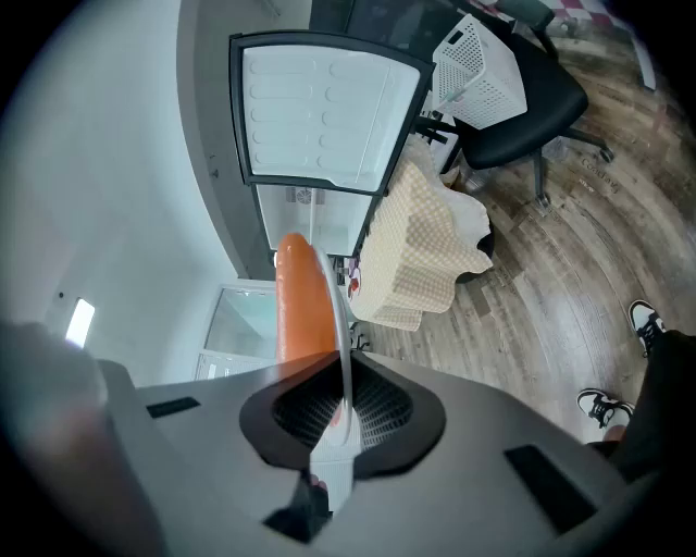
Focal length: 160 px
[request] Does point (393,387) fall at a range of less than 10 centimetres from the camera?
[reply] yes
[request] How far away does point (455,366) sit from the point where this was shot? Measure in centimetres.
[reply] It's about 88.5 centimetres away.
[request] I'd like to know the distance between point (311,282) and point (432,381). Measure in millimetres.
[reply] That's roughly 95 millimetres.
